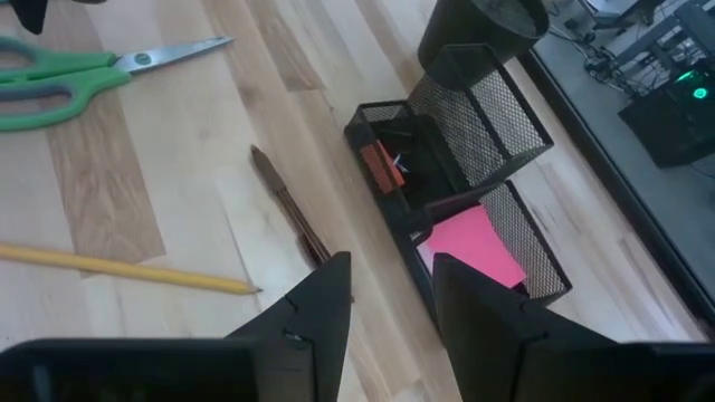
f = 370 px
- fingertip approach distance the yellow pencil at (123, 268): 3.8 in
- the dark pencil at (289, 207) depth from viewpoint: 11.0 in
- sideways move to the dark pencil at (289, 207): left by 2.5 in
- offset from gripper axis to the yellow pencil at (123, 268): left by 6.1 in; down by 2.3 in
